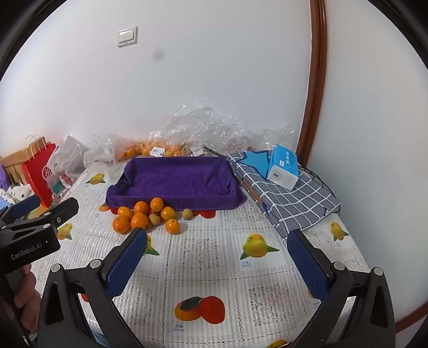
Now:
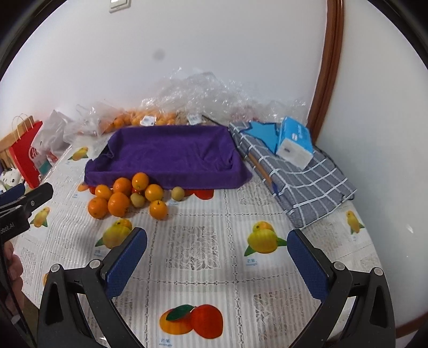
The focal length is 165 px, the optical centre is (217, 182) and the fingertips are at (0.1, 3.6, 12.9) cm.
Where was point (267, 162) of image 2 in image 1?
[258, 187]
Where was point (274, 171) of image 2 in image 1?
[264, 193]
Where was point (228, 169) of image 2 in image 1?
[226, 193]
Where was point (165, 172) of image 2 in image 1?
[176, 197]
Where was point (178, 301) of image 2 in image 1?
[190, 294]
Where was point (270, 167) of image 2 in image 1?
[260, 190]
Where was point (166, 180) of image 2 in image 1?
[177, 203]
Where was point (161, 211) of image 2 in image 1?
[175, 227]
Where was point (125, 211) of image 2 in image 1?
[145, 228]
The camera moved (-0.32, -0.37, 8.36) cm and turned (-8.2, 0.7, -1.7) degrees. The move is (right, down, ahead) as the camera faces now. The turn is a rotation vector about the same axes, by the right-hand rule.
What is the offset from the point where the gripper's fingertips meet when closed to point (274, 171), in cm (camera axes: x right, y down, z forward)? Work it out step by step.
Match in image 1: (264, 193)
Lens distortion: too large to triangulate
Estimated depth ≈ 31.4 cm
Right of the camera ≈ 11.5 cm
Down from the camera ≈ -2.2 cm
Offset = (right, down, depth) - fingertips = (11.5, -2.2, 31.4) - (0.1, 3.6, 12.9) = (11.4, -5.8, 18.5) cm
Between the fingers? no
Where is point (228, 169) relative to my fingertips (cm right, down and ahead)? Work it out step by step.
Match in image 1: (226, 193)
Lens distortion: small
Corrected for the turn = (226, 193) rotated by (8.2, -0.7, 1.7) degrees = (224, 170)
Shift in x = 224 - 228 = -4 px, too small to triangulate
Estimated depth ≈ 36.3 cm
Right of the camera = (x - centre x) · depth / focal length = (228 - 217) · 36.3 / 165 = 2.4 cm
Down from the camera = (y - centre y) · depth / focal length = (169 - 182) · 36.3 / 165 = -2.9 cm
Offset = (right, down, depth) - fingertips = (2.4, -2.9, 36.3) - (0.1, 3.6, 12.9) = (2.3, -6.5, 23.4) cm
Between the fingers? no
